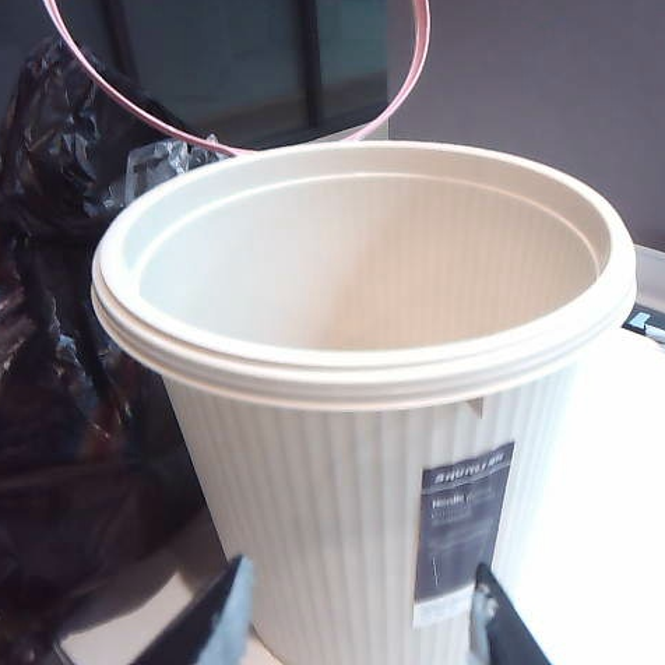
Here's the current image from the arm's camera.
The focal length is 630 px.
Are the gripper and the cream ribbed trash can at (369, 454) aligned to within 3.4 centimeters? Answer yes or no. no
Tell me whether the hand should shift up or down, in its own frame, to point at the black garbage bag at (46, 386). down
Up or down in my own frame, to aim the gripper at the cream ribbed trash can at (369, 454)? down
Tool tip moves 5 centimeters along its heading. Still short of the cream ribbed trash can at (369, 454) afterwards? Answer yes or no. yes
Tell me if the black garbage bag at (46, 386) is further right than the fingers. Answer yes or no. no
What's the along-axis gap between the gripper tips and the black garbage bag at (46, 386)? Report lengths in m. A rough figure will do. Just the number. 0.22
